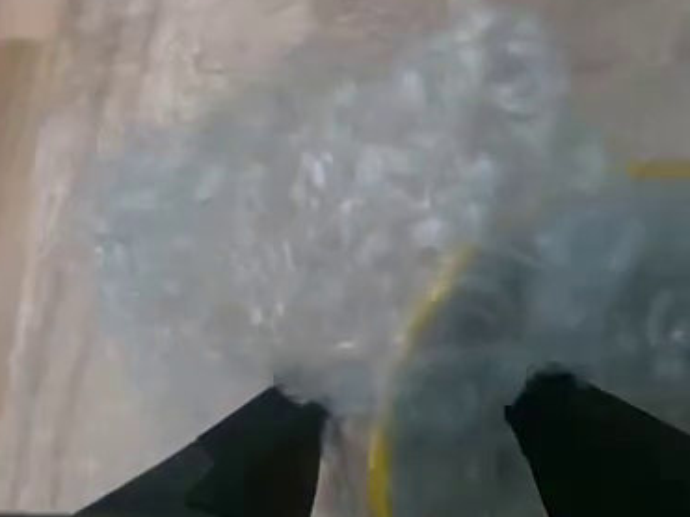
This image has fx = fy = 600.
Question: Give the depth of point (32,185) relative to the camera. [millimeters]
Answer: 200 mm.

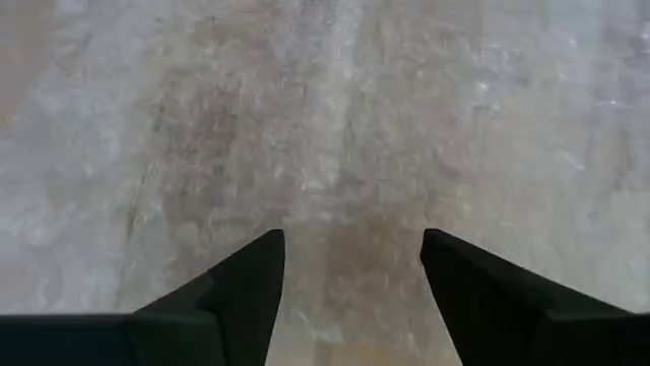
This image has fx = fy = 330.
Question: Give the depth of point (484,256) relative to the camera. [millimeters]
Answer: 81 mm.

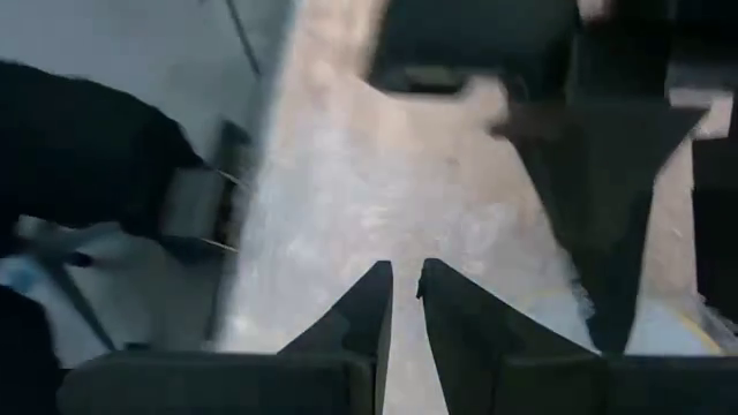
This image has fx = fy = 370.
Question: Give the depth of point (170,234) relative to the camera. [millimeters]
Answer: 208 mm.

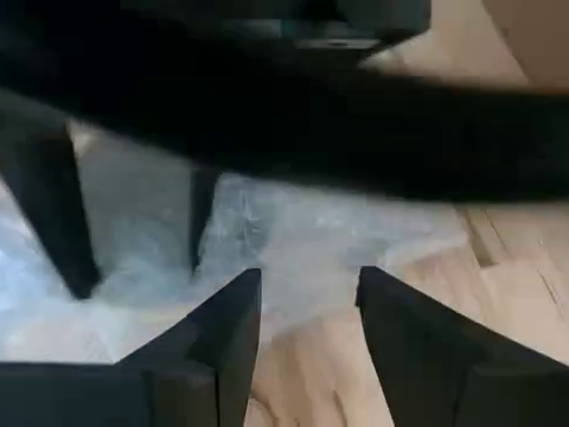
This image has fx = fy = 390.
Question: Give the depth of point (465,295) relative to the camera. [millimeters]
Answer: 230 mm.

